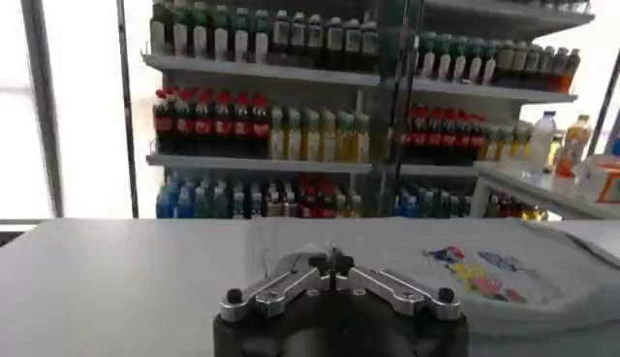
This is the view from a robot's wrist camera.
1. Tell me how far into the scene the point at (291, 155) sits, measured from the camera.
About 130 centimeters.
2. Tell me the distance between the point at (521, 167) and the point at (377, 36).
About 73 centimeters.
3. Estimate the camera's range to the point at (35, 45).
About 155 centimeters.
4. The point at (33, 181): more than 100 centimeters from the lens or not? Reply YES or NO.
YES.
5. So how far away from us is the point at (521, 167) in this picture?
About 112 centimeters.
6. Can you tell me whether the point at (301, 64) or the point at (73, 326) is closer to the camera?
The point at (73, 326).
